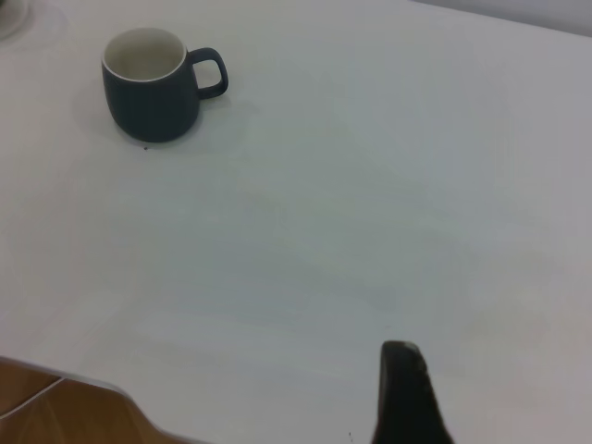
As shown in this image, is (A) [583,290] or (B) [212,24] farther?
(B) [212,24]

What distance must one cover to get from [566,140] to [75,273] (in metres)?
0.52

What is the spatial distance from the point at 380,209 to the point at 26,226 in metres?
0.34

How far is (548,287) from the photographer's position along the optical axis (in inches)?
20.66

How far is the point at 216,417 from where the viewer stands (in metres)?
0.45

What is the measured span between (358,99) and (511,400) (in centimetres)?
35.1

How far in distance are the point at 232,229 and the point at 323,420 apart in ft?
0.64

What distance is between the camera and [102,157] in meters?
0.58

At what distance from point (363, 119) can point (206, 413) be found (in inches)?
13.80

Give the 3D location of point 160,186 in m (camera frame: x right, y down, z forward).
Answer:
(-0.131, -0.041, 0.568)

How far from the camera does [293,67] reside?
2.171ft

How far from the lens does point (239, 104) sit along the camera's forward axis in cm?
62.9

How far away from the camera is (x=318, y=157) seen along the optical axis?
0.59m

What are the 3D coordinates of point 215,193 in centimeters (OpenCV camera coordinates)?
(-7.6, -3.3, 56.6)

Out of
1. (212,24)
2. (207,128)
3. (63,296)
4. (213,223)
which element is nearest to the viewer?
(63,296)

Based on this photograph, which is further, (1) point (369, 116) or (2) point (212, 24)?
(2) point (212, 24)

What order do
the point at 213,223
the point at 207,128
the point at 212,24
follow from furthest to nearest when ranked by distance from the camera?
1. the point at 212,24
2. the point at 207,128
3. the point at 213,223

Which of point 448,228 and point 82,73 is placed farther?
point 82,73

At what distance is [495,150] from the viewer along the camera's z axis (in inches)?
23.90

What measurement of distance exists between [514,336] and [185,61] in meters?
0.40

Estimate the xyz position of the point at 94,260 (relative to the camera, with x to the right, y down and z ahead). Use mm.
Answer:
(-181, 31, 522)

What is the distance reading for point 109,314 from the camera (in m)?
0.50

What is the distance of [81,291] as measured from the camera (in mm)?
506
